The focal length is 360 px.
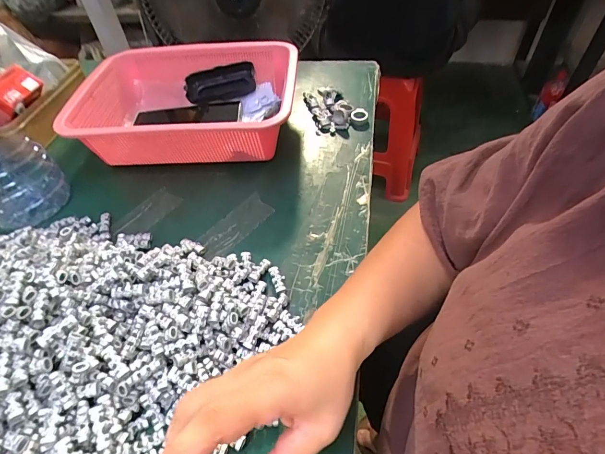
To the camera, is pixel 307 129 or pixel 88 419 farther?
pixel 307 129

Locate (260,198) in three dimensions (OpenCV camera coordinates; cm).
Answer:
(-5.3, -3.5, 45.7)

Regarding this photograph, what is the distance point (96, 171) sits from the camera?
50.9cm

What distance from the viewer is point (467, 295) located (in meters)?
0.23

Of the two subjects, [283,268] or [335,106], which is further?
[335,106]

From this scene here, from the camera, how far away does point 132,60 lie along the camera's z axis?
22.30 inches

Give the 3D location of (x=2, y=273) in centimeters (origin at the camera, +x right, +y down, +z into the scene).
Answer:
(-26.6, 4.1, 32.1)

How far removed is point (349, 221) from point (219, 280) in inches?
6.43

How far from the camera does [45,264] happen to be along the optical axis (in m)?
0.35

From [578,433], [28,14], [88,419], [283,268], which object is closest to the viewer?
[578,433]

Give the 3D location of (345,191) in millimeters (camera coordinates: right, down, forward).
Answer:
(54, -44, 456)

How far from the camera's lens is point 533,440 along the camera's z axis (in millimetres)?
167

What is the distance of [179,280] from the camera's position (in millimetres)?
347

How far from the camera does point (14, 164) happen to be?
0.47 meters

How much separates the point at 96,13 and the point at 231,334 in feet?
1.77

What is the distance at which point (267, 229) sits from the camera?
0.42 meters

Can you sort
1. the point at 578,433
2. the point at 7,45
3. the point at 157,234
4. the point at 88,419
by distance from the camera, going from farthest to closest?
the point at 7,45 > the point at 157,234 > the point at 88,419 > the point at 578,433

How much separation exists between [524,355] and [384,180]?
1265 millimetres

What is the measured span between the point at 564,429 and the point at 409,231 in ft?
0.62

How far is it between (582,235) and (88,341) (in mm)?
358

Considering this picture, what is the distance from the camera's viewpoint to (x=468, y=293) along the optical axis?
0.23m

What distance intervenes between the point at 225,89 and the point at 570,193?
1.631ft

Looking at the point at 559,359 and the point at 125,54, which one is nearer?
the point at 559,359
